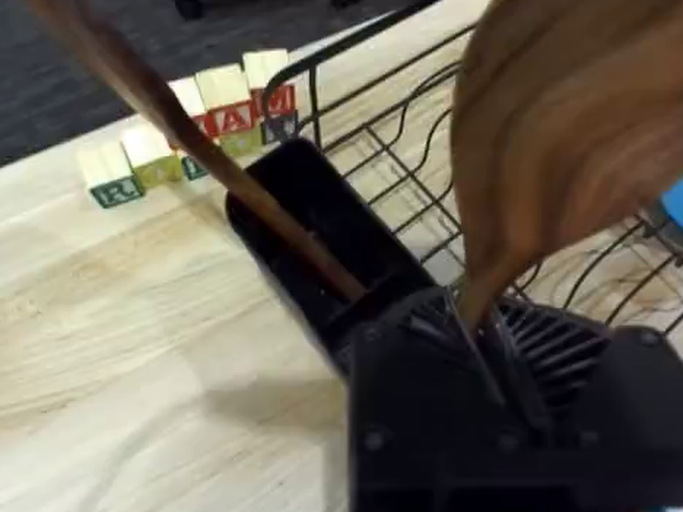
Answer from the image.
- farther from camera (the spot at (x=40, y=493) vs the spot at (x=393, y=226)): the spot at (x=393, y=226)
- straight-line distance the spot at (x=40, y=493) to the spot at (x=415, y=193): 11.8 in
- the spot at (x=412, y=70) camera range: 17.1 in
